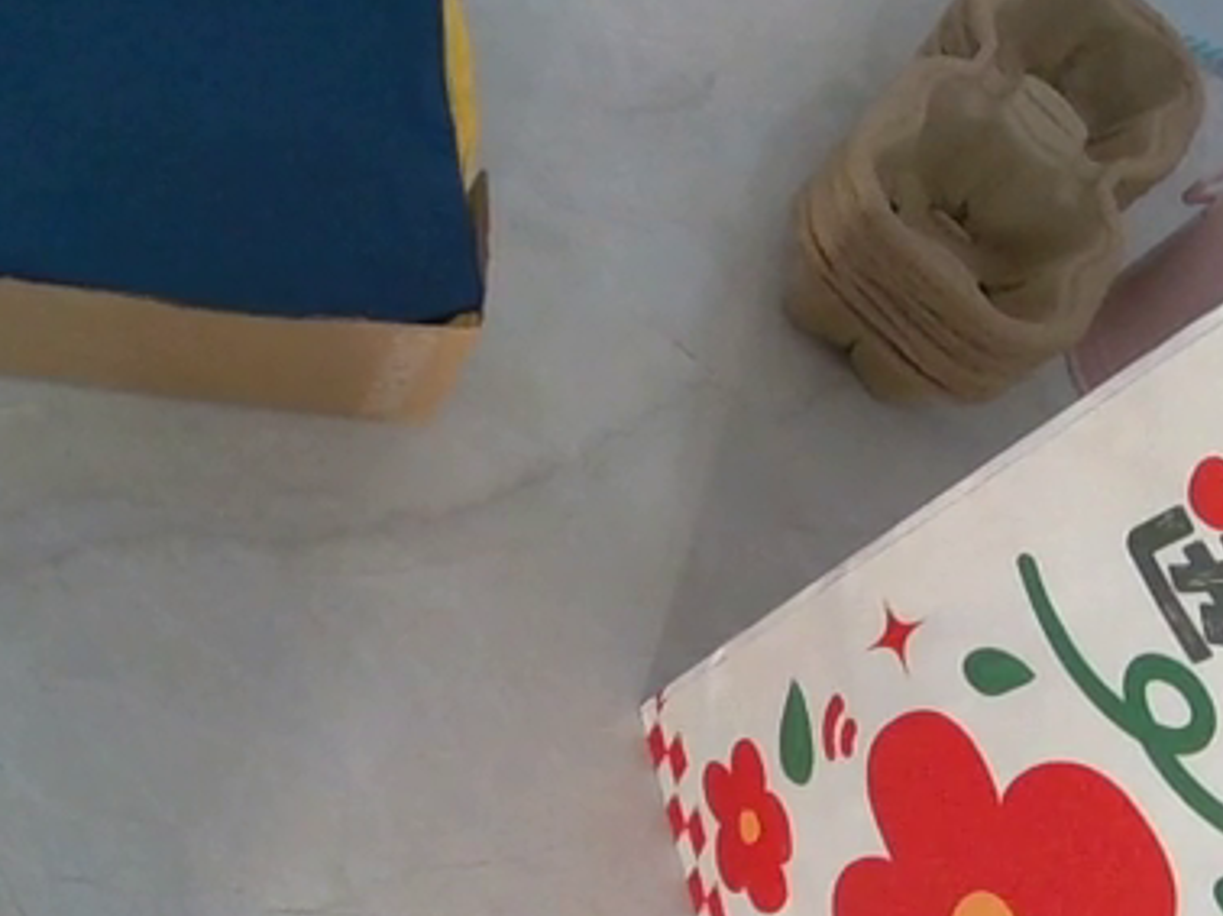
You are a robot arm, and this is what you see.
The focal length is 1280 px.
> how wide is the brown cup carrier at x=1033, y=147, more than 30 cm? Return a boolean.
False
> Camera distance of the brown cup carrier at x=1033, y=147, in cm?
46.2
